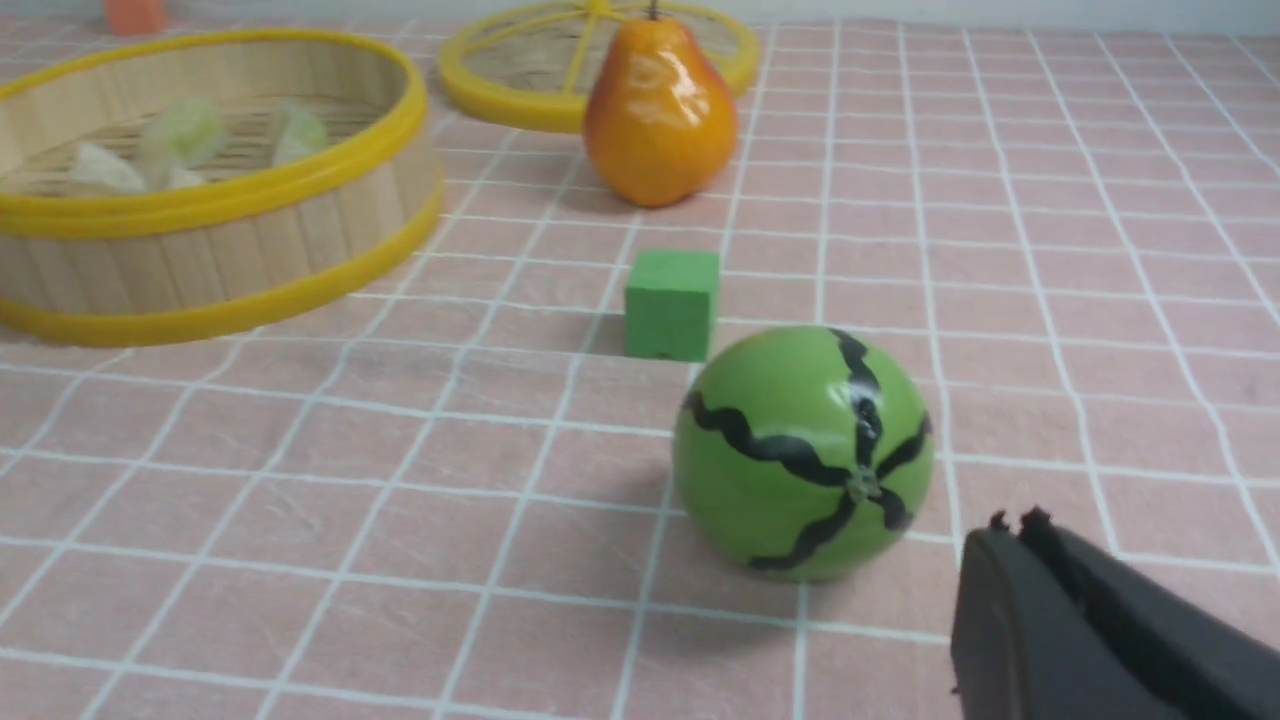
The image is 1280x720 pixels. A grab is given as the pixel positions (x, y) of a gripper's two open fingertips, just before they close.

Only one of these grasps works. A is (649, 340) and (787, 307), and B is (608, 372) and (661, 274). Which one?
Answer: B

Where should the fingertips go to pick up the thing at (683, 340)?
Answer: [[610, 314], [743, 333]]

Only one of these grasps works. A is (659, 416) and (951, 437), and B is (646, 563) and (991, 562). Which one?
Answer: A

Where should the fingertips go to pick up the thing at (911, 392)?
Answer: [[649, 466], [960, 451]]

